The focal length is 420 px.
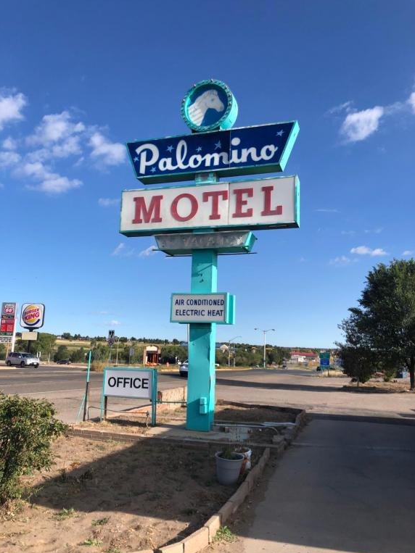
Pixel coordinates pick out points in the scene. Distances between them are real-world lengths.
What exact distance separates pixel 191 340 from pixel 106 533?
20.1ft

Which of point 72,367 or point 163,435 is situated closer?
point 163,435

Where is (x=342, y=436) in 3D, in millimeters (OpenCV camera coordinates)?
(3582, 4240, 11053)

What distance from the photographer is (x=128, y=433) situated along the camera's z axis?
9483mm

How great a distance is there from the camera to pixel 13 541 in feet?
14.2

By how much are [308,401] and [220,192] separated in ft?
44.6

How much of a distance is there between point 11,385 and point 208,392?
1516 centimetres

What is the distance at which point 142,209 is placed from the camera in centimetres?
1130

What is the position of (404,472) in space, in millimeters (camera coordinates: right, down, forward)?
(3554, 3545, 7533)

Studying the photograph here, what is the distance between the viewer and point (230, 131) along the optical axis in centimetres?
1084

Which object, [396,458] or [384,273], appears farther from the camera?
[384,273]

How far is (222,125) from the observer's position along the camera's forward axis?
11002mm

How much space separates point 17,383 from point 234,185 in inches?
733

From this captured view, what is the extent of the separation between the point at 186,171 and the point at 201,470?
24.1 feet

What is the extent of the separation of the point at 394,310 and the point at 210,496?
24427mm

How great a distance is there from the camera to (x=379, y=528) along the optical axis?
4999 mm

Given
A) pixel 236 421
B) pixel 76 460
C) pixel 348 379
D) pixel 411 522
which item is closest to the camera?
pixel 411 522

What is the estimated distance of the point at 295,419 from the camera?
12381 mm

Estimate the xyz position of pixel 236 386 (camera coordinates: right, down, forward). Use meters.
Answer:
(2.01, 7.52, 28.50)

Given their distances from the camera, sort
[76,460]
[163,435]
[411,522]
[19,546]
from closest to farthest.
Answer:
[19,546] → [411,522] → [76,460] → [163,435]

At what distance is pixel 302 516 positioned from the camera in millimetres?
5354

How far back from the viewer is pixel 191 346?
10.5 meters

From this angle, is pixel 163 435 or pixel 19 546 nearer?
pixel 19 546
